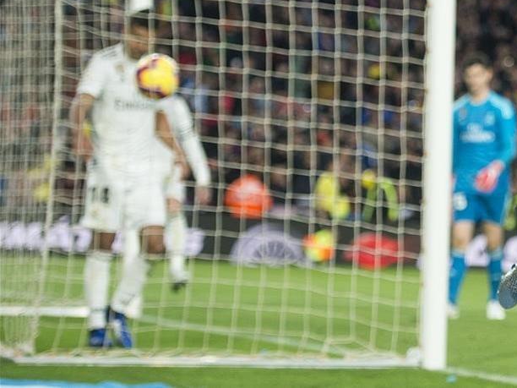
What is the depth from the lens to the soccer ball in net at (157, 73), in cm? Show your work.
Edges: (157, 52), (157, 99)
True span across the view ≈ 29.1 cm
Span in the image = 99 − 52 = 47 px
Focal length ≈ 2800 px
Depth = focal length × true span ÷ span in the image = 2800 × 29.1 ÷ 47 = 1733.6 cm
